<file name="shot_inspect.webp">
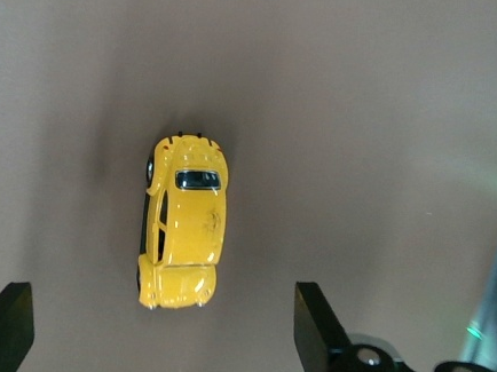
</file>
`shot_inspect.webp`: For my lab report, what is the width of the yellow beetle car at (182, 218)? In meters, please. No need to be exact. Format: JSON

{"estimate_m": 0.05}

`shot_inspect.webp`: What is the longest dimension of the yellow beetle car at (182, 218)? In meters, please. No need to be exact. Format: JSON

{"estimate_m": 0.10}

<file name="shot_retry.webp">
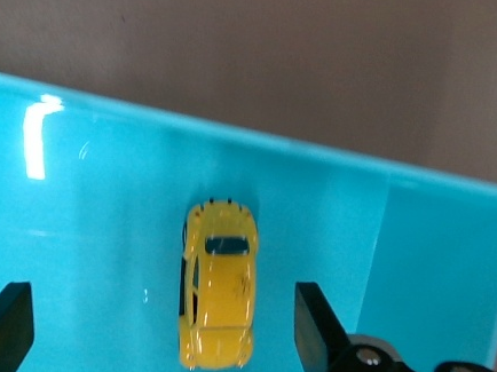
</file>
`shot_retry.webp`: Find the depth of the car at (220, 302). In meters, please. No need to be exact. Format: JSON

{"estimate_m": 0.24}

